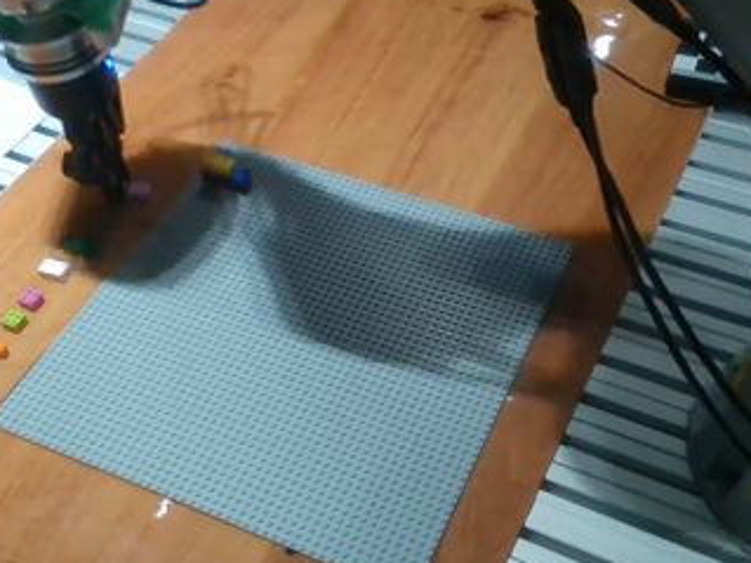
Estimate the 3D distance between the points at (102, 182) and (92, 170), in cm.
2.6
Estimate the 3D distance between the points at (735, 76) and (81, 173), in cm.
59.8
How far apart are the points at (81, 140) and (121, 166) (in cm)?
10.9
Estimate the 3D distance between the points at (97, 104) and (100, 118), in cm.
3.2
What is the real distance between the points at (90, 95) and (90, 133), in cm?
4.4
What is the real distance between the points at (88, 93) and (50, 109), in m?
0.040
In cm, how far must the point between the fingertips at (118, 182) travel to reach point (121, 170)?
1.4
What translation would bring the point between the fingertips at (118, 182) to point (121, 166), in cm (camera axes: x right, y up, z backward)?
0.2, 1.6, -0.1
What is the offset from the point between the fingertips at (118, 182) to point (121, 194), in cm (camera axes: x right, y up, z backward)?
0.7, -1.3, 1.9
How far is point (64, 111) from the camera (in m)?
0.933
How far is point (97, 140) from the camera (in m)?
0.978
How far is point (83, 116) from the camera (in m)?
0.939
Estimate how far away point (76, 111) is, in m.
0.934
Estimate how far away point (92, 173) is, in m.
0.963
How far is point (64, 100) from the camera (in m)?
0.922
